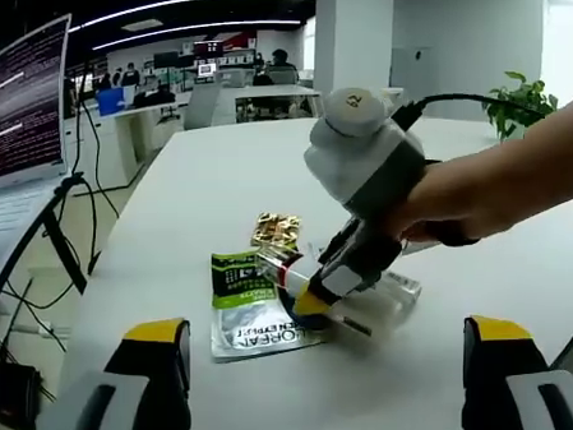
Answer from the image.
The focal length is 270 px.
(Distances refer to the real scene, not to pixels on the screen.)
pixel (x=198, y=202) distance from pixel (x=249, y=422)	408 mm
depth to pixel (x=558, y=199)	101 mm
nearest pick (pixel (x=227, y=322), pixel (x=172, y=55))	Pixel (x=227, y=322)
